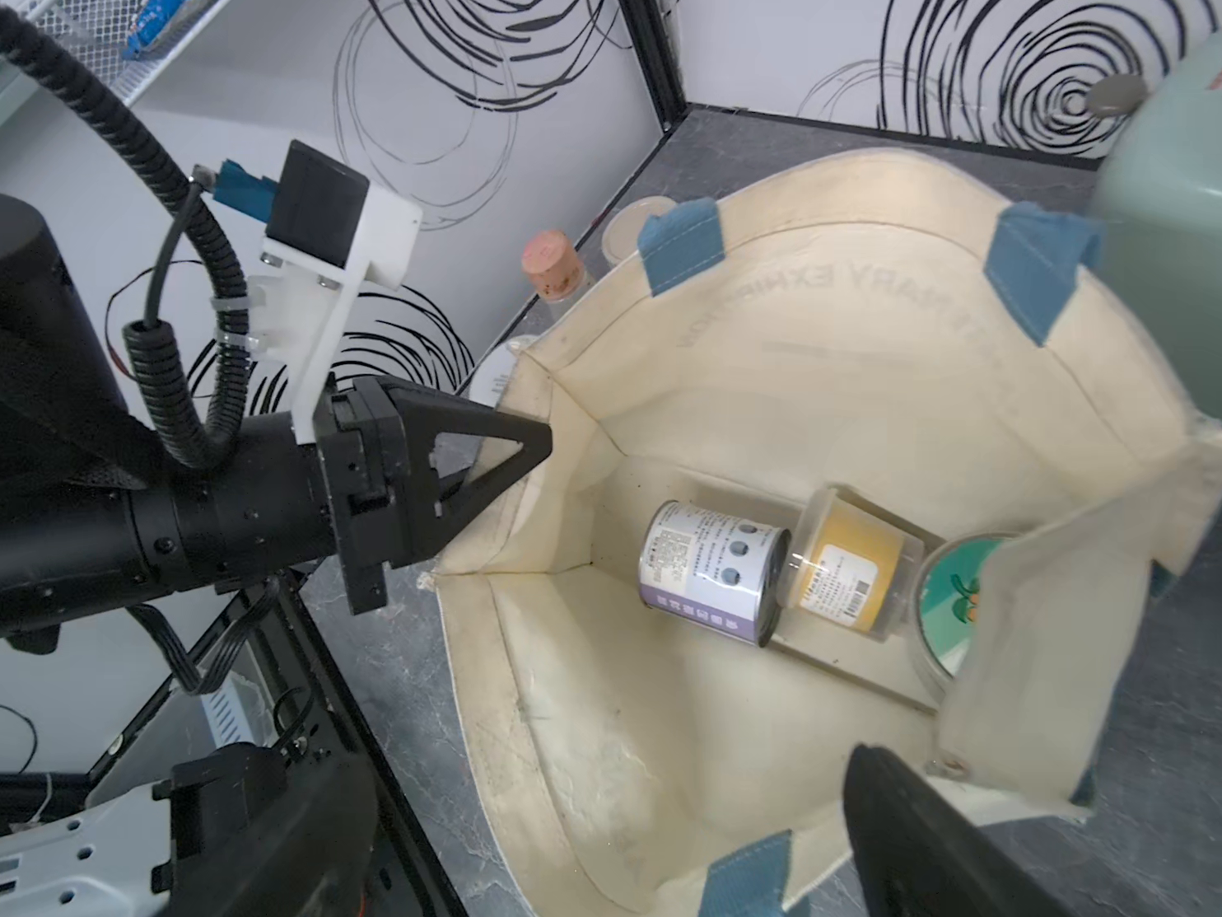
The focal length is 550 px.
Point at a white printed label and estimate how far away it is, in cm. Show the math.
Position in the image: (846, 575)
Opposite edges: (827, 617), (853, 554)
Apparent size = √((853 − 827)² + (617 − 554)²) = 68 px
Physical size ≈ 3.8 cm
Depth = focal length × physical size / apparent size = 550 × 3.8 / 68 = 30.7 cm
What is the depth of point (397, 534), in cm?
20.9
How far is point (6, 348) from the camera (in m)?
0.14
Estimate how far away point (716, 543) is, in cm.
34.7
